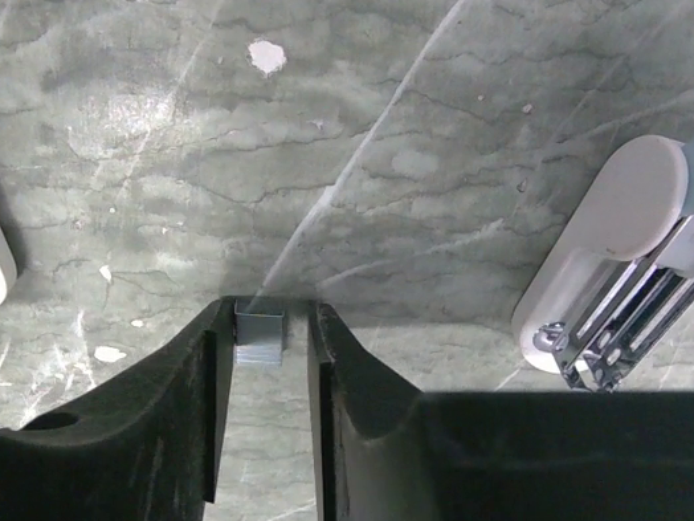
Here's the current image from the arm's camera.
Measured at the fingertips, my distance to the teal-and-white stapler is 84 mm.
